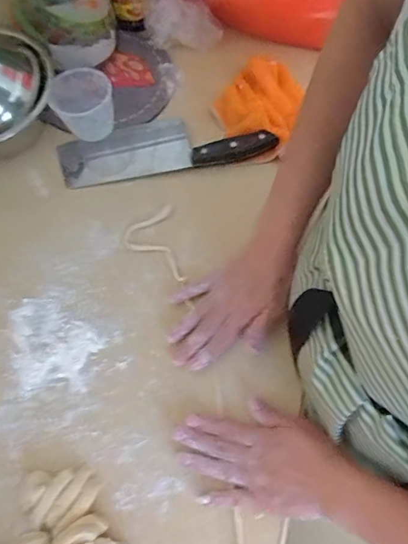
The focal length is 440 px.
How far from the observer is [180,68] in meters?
0.651

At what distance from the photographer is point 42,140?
0.608 metres

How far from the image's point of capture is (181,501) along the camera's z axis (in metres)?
0.413

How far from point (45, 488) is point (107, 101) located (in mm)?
428

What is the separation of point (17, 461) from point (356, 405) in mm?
330

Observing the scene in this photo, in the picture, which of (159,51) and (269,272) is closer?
(269,272)

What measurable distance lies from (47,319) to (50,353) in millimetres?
40

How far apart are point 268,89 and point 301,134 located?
0.255 metres

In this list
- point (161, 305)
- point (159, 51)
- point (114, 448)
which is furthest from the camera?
point (159, 51)

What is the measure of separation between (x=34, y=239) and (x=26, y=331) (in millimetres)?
113

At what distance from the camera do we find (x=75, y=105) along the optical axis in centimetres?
60.6

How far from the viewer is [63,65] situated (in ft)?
2.058

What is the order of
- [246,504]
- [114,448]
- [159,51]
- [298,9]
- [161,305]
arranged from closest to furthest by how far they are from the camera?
1. [246,504]
2. [114,448]
3. [161,305]
4. [298,9]
5. [159,51]

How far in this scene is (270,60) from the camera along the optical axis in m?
0.630

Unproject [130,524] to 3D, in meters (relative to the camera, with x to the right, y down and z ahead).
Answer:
(-0.067, 0.235, 0.406)

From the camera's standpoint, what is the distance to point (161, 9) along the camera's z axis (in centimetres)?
61.3

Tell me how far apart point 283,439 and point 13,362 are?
11.47 inches

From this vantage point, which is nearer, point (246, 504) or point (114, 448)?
point (246, 504)

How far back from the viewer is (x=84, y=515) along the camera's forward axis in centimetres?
40.0

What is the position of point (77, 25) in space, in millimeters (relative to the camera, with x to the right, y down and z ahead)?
(-154, -306, 579)

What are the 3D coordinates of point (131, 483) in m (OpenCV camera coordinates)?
(-0.069, 0.204, 0.425)

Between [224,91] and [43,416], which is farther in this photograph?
[224,91]

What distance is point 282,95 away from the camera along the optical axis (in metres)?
0.599
